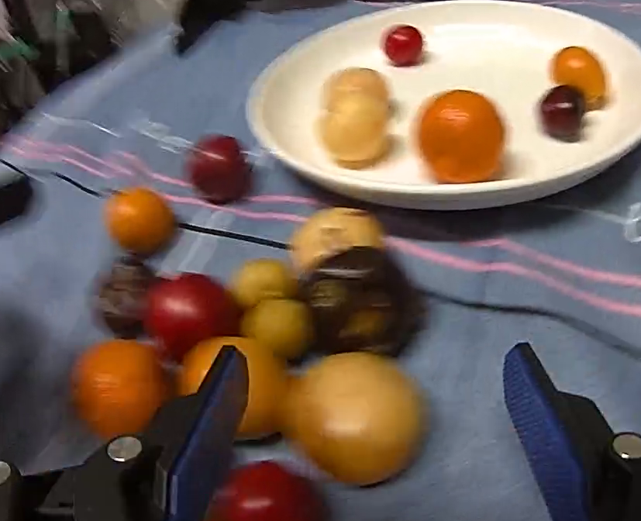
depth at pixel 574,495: 6.6 cm.
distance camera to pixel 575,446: 7.2 cm.
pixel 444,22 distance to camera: 34.2 cm.
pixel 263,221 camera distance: 25.8 cm.
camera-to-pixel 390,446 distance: 13.8 cm.
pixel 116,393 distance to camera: 16.1 cm.
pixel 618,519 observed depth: 5.7 cm.
